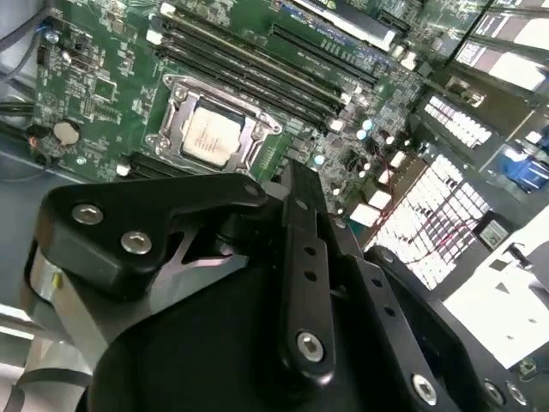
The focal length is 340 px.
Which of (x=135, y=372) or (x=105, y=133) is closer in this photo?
(x=135, y=372)

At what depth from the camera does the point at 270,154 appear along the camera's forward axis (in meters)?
0.30

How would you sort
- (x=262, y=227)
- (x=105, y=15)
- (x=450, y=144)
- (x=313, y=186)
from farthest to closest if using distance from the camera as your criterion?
(x=105, y=15) → (x=450, y=144) → (x=313, y=186) → (x=262, y=227)

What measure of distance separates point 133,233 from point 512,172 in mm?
188

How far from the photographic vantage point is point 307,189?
14.1cm

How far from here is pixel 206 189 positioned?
4.15 inches

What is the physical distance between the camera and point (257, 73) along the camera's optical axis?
0.863 feet

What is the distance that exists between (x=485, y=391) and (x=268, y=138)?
0.802ft

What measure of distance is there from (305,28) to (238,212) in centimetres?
19.4

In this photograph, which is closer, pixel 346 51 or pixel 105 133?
pixel 346 51

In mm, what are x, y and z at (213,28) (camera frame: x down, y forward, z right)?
(-127, 247, -44)

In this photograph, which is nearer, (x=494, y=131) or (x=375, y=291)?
(x=375, y=291)

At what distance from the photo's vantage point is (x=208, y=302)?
74mm

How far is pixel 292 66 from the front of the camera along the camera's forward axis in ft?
0.86

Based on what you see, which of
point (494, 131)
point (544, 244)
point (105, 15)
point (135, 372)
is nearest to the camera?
point (135, 372)

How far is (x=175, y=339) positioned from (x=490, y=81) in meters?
0.23

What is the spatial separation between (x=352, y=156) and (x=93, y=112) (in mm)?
224

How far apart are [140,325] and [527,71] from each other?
1.095 ft

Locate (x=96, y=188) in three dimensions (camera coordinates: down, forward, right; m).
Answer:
(-0.004, 0.083, -0.044)

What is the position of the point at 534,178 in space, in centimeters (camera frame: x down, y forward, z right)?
(-1.3, 17.0, 13.3)

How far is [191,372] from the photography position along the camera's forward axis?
5.9cm

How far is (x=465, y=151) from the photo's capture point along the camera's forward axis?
0.676 ft

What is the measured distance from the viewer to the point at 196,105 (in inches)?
10.74
